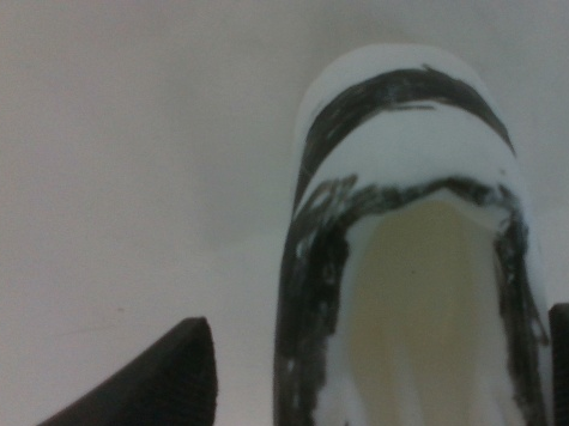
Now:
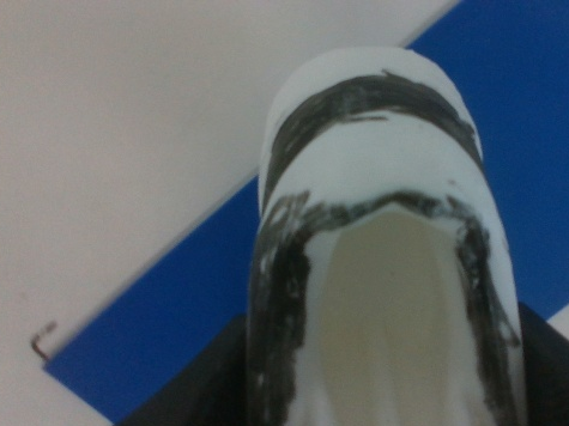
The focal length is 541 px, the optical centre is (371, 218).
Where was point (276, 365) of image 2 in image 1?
on the gripper
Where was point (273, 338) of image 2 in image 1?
on the gripper
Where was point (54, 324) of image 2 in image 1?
out of view
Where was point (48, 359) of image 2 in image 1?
out of view
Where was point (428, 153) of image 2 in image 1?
moved
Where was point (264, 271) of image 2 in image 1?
on the gripper
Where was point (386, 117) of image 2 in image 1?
moved
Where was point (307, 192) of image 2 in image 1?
moved
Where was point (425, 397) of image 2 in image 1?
moved
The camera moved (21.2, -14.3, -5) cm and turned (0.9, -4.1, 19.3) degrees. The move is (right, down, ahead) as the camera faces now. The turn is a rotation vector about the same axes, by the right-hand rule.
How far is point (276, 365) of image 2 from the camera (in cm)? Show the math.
In image 1: it moves with the camera, so can't triangulate
Depth ≈ 8.3 cm
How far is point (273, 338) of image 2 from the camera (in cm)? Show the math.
In image 1: it moves with the camera, so can't triangulate
Depth ≈ 8.3 cm
